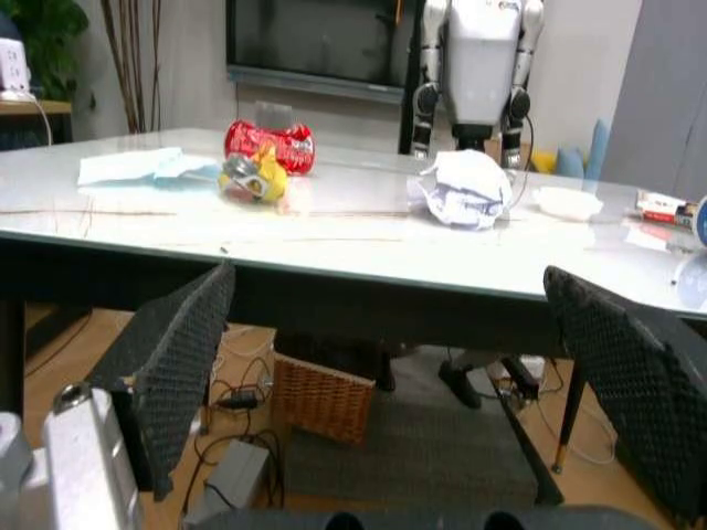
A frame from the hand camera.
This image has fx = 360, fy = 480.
Q: Could you check if the point at [421, 204] is closer to the camera than 60 centimetres?
A: Yes.
Q: Find the depth of the point at [177, 181]. [centimeters] No need to be exact. Say it as you would aloud.
A: Forty-two centimetres.
Q: How much is the distance from the point at [297, 21] to the point at [64, 176]? [centimeters] No need to be exact. Say it as you would aloud.
A: Two hundred seventeen centimetres.
Q: How long would a straight line from the point at [286, 488] to the point at [177, 181] be? [centimeters] No need to be exact. Say it as you would aloud.
A: Eighty-seven centimetres.
Q: Can you tell how far the point at [31, 417] is from the camera? [centimeters] No need to be exact. Say it as you would aloud.
A: One hundred seventeen centimetres.
Q: Tell me if the point at [64, 176] is nearer to the camera than 16 centimetres.
A: No.
Q: Distance, the point at [688, 306] to the point at [421, 204]? [centimeters] No need to be exact. Say it as you would aloud.
A: Twenty-five centimetres.
